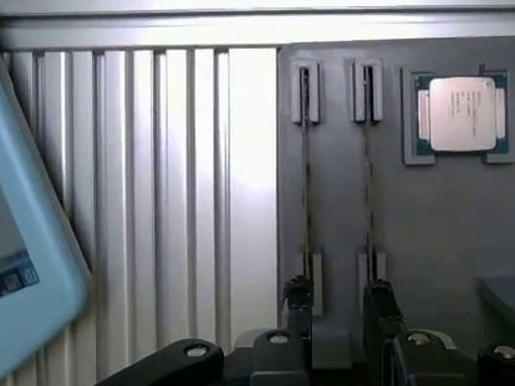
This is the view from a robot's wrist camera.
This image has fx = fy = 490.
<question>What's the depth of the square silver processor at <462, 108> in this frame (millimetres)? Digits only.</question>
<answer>276</answer>
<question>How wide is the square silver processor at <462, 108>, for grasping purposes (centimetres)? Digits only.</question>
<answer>4.8</answer>
